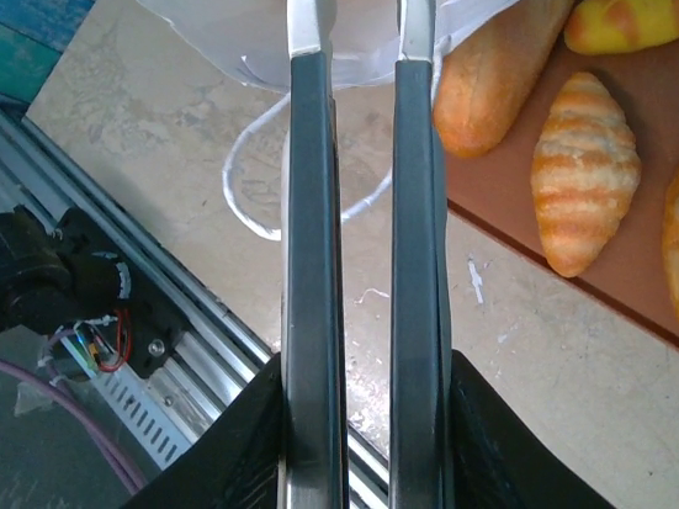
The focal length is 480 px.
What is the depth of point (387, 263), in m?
0.393
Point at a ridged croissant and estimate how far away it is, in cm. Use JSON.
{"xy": [585, 170], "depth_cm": 30.7}
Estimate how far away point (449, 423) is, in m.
0.079
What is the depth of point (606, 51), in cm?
34.6
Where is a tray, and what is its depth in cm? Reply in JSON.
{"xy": [668, 102], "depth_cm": 33.8}
